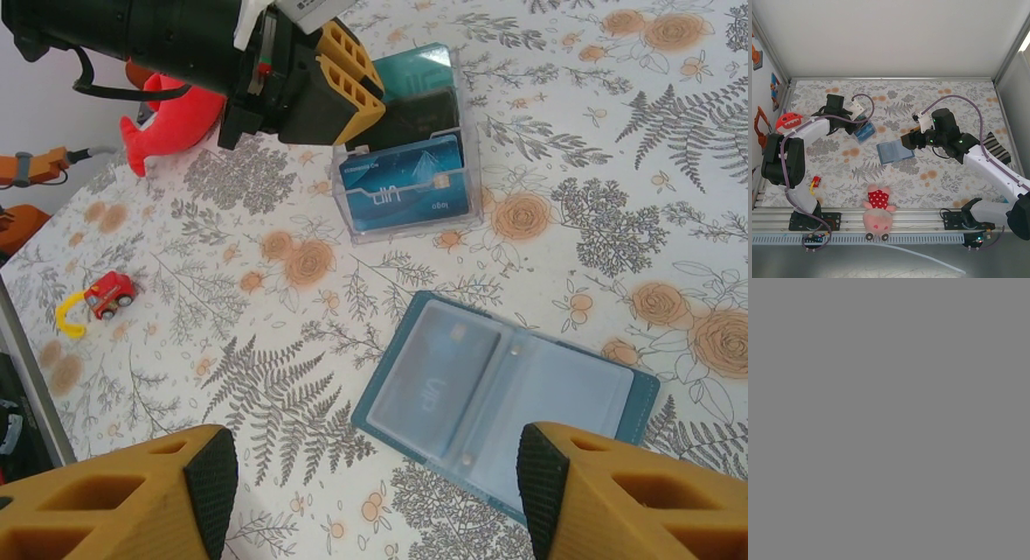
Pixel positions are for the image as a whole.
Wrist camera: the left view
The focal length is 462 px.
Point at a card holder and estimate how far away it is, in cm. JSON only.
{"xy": [503, 398], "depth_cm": 27.6}
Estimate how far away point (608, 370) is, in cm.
26.1
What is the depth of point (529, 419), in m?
0.27
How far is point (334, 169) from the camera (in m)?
0.35
